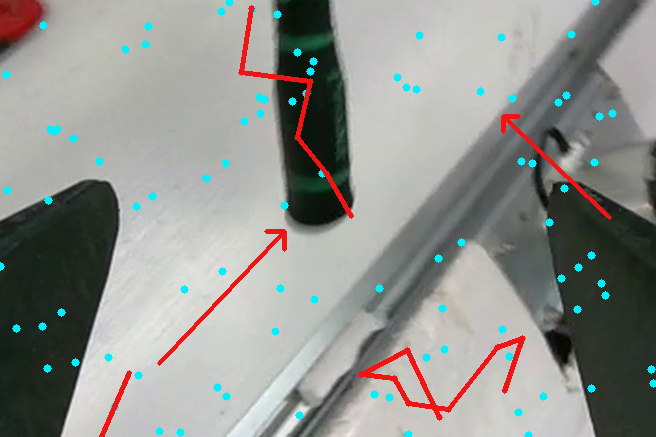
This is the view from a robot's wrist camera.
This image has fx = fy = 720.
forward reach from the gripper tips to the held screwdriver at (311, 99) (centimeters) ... 1.9
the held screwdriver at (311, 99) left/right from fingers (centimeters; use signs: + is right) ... -0.4
